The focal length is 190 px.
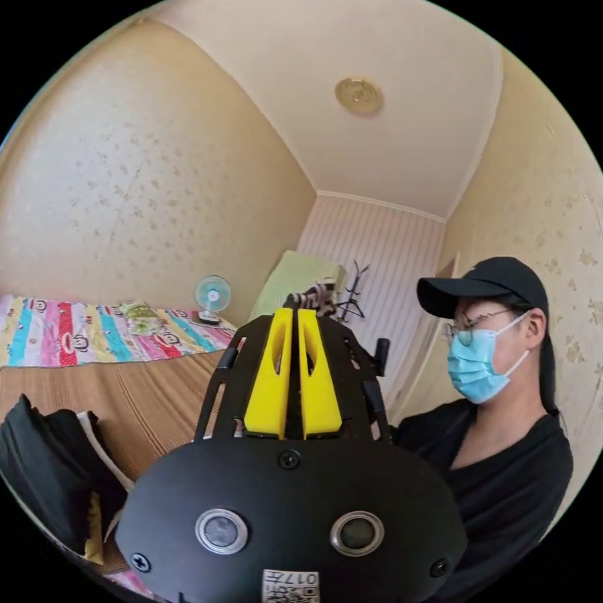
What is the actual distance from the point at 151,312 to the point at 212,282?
0.676 metres

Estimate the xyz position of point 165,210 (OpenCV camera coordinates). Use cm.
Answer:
(-124.4, -85.9, 137.9)

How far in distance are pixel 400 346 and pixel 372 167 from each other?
2826 millimetres

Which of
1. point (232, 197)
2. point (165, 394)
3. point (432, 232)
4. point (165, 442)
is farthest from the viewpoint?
point (432, 232)

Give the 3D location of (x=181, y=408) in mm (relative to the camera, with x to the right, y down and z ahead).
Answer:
(-581, 508, 715)

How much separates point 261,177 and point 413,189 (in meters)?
2.232

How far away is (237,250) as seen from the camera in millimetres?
2372

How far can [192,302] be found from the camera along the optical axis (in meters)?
2.011

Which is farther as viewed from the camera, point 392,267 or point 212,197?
point 392,267

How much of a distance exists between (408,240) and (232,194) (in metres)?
2.782

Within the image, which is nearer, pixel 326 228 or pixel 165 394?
pixel 165 394

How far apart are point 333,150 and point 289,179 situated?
826 millimetres

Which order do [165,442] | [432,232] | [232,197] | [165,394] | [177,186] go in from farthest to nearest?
[432,232] > [232,197] > [177,186] > [165,394] > [165,442]

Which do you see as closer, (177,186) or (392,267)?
(177,186)

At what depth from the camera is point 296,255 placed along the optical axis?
317.8 cm

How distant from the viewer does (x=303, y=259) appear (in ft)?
10.223

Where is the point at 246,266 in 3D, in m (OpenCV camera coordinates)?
(-0.787, -0.498, 2.623)

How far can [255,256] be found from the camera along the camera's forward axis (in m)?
2.717

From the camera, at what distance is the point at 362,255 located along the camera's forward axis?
10.295 feet

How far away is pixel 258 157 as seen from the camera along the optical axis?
1.994 m

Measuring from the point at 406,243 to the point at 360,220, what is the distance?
3.007 ft

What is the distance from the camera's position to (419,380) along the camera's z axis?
1.747 meters

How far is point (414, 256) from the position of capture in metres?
2.832
